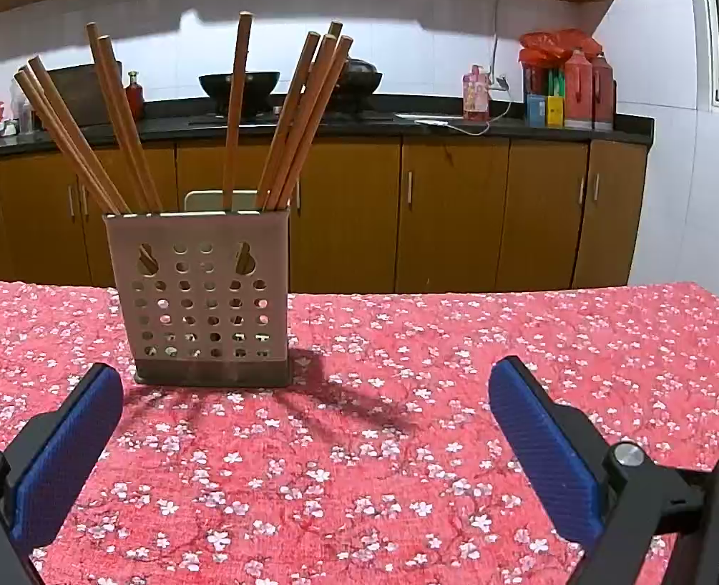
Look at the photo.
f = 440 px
Q: For the surface at [321, 271] and the chopsticks at pixel [305, 119], whose distance to the camera is larger?
A: the surface at [321, 271]
Q: Give the 3D distance separating the chopsticks at pixel [305, 119] and the surface at [573, 487]. Measure in mm.
A: around 223 millimeters
Q: Is the surface at [355, 431] at less than 400 millimeters from the camera? Return a boolean.
A: true
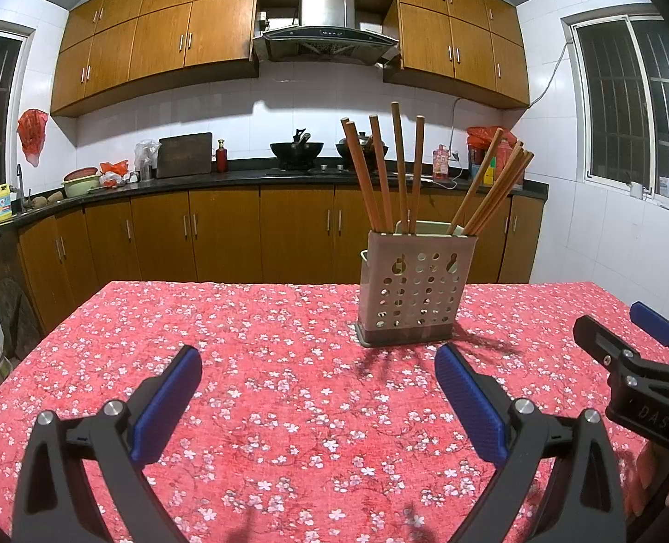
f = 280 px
Q: For the beige perforated utensil holder at pixel [416, 287] and the surface at [479, 65], whose distance to the camera is larger?
A: the surface at [479, 65]
Q: Give the 3D distance separating the beige perforated utensil holder at pixel [416, 287] and the surface at [158, 107]. Measure in mm.
A: around 2155 millimeters
Q: Is the red flowered tablecloth at pixel [274, 384] at less than 150 millimeters from the camera? Return a boolean.
A: false
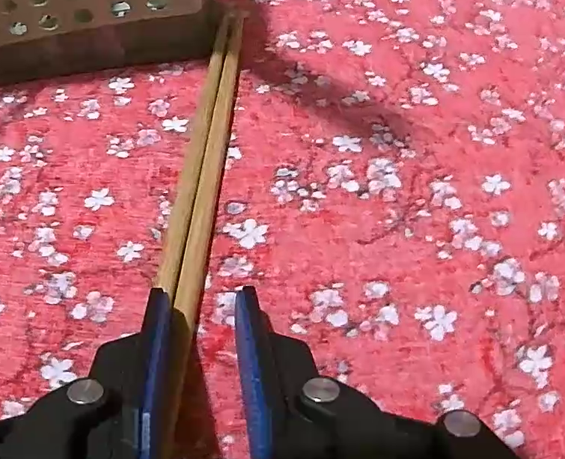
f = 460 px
Q: For the surface at [376, 194] and the surface at [10, 431], whose distance to the camera is larger?
A: the surface at [376, 194]
Q: Give the 3D distance separating the surface at [181, 144] and the surface at [522, 14]. Measure in mm.
A: around 208 millimeters
Q: Is the surface at [522, 14] at less than 510 millimeters from the camera? Return a boolean.
A: true
